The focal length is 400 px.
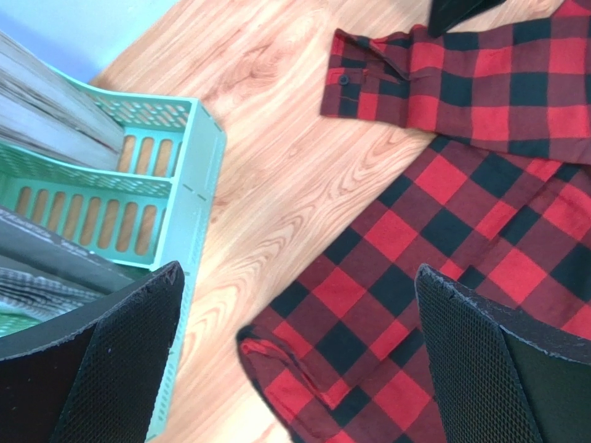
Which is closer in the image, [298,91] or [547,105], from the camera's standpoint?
[547,105]

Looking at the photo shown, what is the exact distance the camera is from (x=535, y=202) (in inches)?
15.50

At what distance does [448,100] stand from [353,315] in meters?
0.246

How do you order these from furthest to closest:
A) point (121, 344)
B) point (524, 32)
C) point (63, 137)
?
point (524, 32)
point (63, 137)
point (121, 344)

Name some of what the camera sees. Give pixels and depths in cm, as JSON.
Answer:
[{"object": "green file rack", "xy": [191, 175], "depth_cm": 39.0}]

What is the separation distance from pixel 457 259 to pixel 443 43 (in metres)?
0.238

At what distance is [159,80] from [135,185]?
0.159 metres

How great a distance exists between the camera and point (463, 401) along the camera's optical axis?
0.104 meters

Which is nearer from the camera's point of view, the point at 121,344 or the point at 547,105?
the point at 121,344

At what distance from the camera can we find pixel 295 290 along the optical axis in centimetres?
40.8

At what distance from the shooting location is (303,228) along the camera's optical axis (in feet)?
1.410

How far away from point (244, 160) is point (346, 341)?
22.5cm

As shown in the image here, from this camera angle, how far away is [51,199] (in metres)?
0.477

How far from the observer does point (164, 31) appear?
0.509 meters

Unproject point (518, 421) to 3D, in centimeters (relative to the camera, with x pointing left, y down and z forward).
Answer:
(-4.4, 4.0, 7.8)

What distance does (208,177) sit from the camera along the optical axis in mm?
430

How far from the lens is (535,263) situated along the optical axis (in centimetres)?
38.5

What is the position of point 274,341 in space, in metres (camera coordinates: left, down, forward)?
(0.021, 0.119, 0.397)
